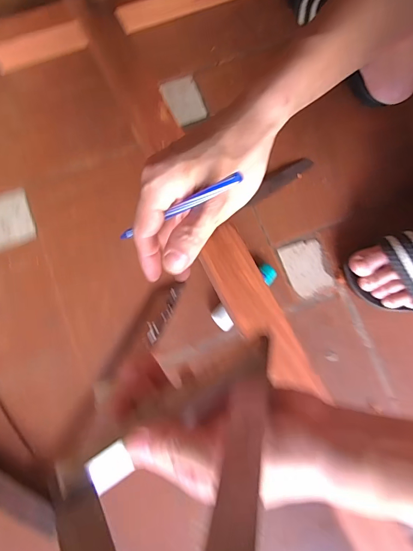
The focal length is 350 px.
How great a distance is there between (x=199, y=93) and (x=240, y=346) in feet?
1.344

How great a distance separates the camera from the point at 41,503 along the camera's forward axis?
0.432 meters

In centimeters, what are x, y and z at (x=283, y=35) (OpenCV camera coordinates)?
(12.6, -39.4, 53.7)

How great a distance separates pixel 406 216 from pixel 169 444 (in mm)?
477

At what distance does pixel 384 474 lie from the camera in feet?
0.786

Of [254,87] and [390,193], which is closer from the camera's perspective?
[254,87]

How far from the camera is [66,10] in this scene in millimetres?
439

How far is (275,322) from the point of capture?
1.352 ft

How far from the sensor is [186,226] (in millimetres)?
247

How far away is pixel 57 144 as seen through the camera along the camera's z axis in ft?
1.628

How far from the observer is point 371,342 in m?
0.515

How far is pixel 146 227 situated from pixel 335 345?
1.177ft

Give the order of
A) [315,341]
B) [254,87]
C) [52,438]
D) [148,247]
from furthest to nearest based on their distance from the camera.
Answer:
[315,341] > [52,438] > [148,247] > [254,87]

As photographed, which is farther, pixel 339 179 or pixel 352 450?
pixel 339 179

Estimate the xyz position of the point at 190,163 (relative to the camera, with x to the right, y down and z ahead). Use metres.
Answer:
(-0.011, -0.076, 0.226)

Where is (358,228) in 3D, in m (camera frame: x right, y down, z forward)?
(0.217, -0.075, 0.528)

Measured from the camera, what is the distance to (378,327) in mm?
519

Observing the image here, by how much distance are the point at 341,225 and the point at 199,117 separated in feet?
0.866

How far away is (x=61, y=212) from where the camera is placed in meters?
0.481

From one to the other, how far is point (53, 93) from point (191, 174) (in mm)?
408

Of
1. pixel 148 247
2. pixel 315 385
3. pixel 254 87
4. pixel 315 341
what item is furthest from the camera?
pixel 315 341

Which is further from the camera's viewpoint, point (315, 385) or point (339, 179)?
point (339, 179)

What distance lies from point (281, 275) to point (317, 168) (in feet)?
0.556
